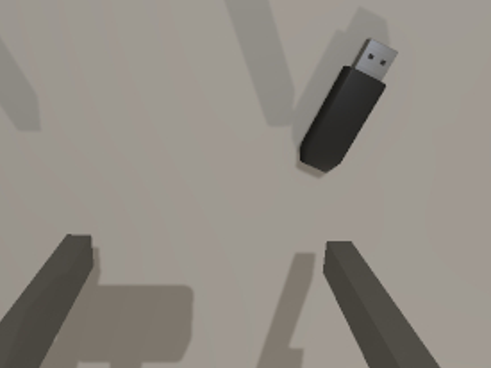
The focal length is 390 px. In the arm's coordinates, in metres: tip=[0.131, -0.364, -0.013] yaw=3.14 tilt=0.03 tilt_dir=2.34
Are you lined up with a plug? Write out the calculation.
Plug: pixel (347, 108)
Going straight down, the gripper lands at: (207, 222)
Error right in the image ≈ 0.053 m
Error up in the image ≈ 0.053 m
Image right, in the arm's axes = (cos(yaw), sin(yaw)) = (cos(3.14), sin(3.14)) = (-1.000, 0.002)
Image up, in the arm's axes = (-sin(yaw), cos(yaw)) = (-0.002, -1.000)
Move = error right * image right + error up * image up = 0.053 * (-1.000, 0.002) + 0.053 * (-0.002, -1.000) = (-0.053, -0.053) m
Target = tip + move = (0.131, -0.364) + (-0.053, -0.053) = (0.078, -0.417) m
Distance to move = sqrt((-0.053)^2 + (-0.053)^2) = 0.075 m
Lined up (within 0.02 m)? 0.075 >= 0.02, so no
